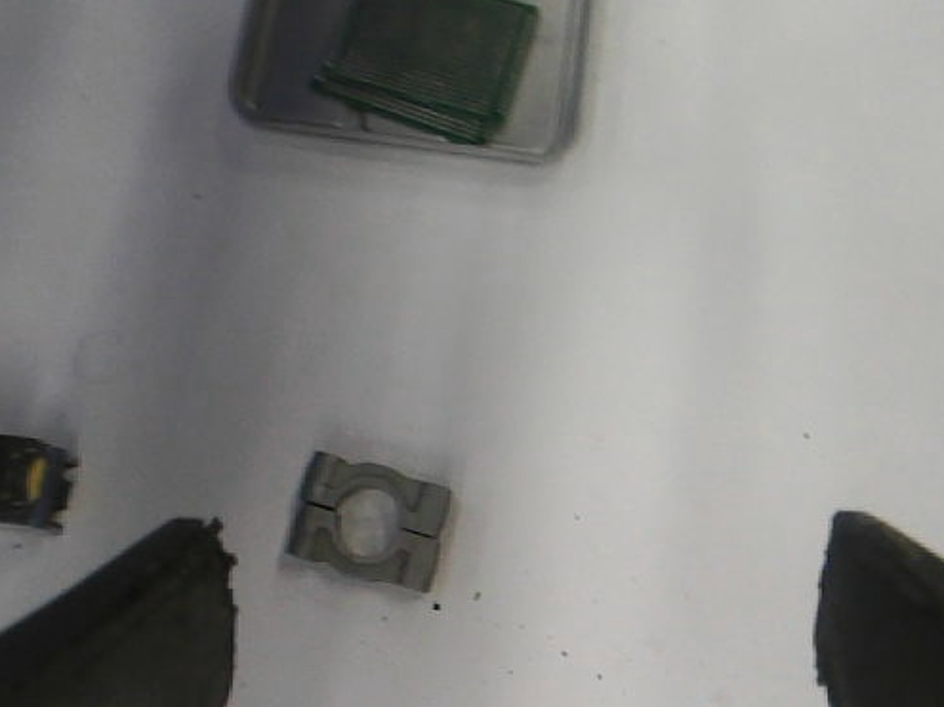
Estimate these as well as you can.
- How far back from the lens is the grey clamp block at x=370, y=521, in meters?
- Looking through the camera, the grey clamp block at x=370, y=521 is about 0.339 m away.
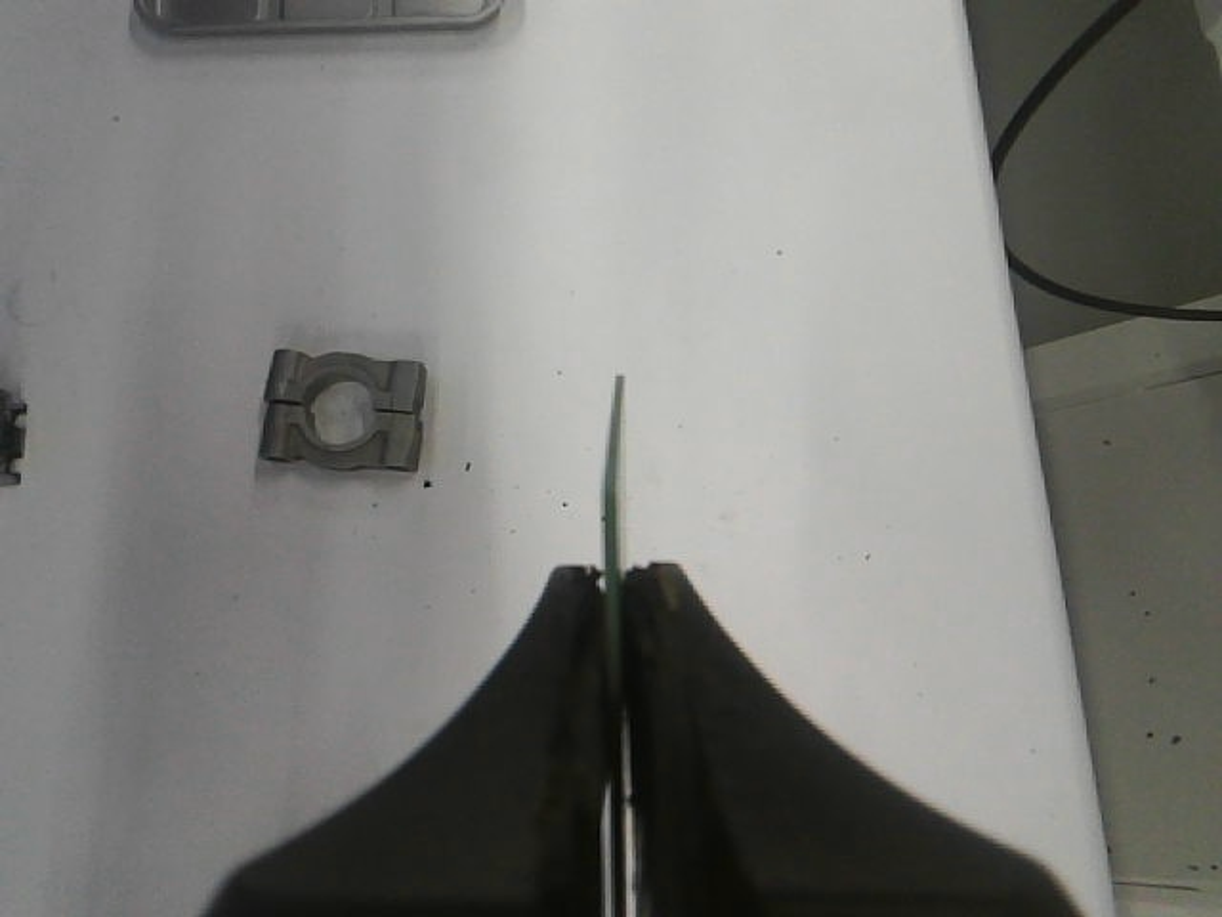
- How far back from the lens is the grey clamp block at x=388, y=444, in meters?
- Looking through the camera, the grey clamp block at x=388, y=444 is about 0.315 m away.
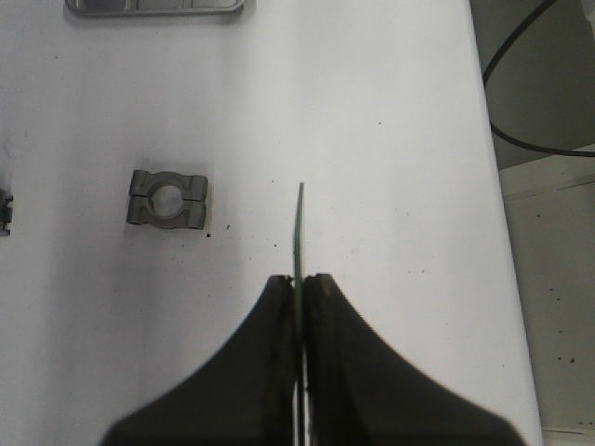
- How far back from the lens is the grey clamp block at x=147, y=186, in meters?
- Looking through the camera, the grey clamp block at x=147, y=186 is about 0.321 m away.
